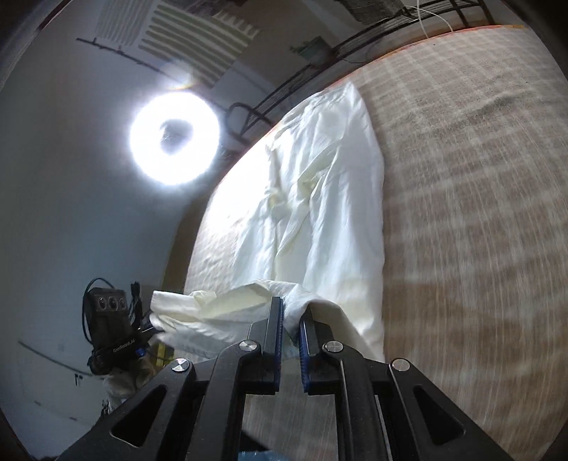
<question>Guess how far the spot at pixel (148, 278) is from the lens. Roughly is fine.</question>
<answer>Looks like 224 cm.</answer>
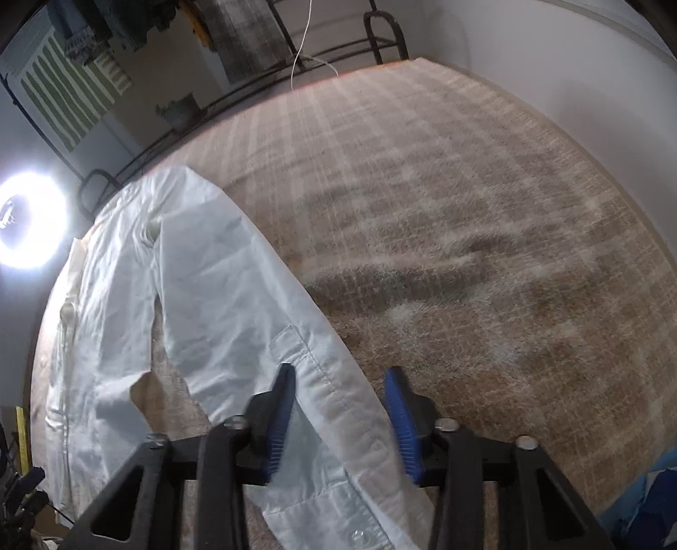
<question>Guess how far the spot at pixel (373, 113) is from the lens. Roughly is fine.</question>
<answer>Looks like 29 cm.</answer>
